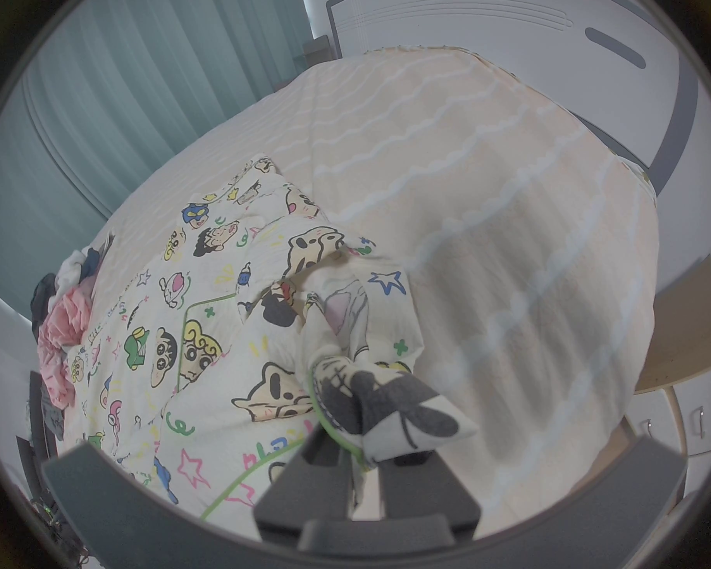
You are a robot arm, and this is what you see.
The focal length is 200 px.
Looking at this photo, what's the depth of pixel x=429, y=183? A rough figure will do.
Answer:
177 mm
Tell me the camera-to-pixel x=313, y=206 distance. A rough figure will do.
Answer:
171 mm
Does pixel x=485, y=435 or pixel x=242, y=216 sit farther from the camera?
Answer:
pixel x=242, y=216
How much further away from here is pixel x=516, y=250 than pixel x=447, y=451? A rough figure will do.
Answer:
46 mm
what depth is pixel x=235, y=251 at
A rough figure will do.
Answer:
161 mm
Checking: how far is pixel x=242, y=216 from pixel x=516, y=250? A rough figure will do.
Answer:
248 mm
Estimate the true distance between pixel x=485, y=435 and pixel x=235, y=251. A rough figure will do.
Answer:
227 mm
